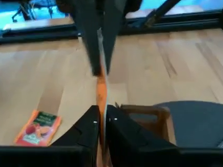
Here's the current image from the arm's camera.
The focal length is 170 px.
| the orange sachet near (37, 129) horizontal side vs hand | Left |
| remaining gripper advance to the orange sachet near (37, 129) | 17.4 cm |
| the orange sachet near (37, 129) up/down from approach axis (gripper frame) | 13.4 cm down |
